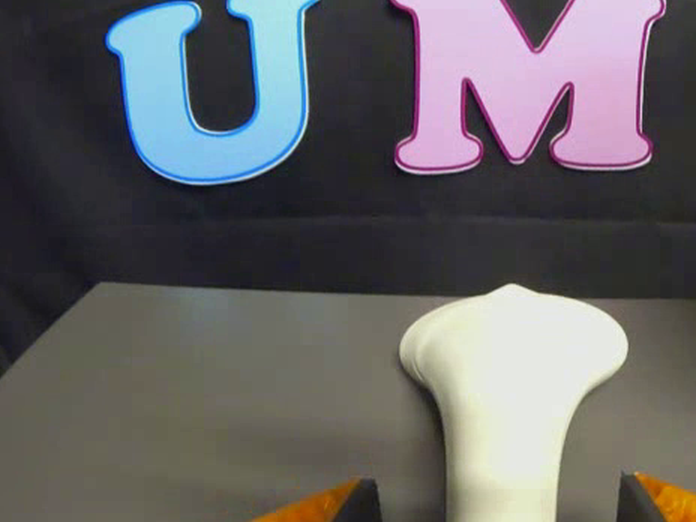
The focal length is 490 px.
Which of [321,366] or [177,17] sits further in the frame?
[177,17]

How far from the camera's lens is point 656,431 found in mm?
185

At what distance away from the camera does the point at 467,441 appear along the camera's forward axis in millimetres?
168

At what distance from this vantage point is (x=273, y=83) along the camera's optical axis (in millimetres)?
617

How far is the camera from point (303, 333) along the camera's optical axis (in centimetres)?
30.3

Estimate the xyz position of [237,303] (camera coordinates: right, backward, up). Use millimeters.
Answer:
(-80, -346, -33)

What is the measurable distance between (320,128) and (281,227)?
0.565ft

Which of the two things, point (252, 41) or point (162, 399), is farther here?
point (252, 41)

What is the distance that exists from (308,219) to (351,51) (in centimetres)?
27.2

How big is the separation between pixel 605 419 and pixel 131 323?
0.323 m

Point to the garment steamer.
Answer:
[503,471]

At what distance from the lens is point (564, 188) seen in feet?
2.095

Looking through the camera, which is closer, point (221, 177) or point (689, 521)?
point (689, 521)

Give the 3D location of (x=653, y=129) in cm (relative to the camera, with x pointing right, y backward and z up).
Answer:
(41.7, -57.6, 22.5)

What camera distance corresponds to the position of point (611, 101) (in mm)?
569

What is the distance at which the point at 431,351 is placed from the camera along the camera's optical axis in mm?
226

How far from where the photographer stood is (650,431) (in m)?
0.186

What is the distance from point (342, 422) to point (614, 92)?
23.81 inches
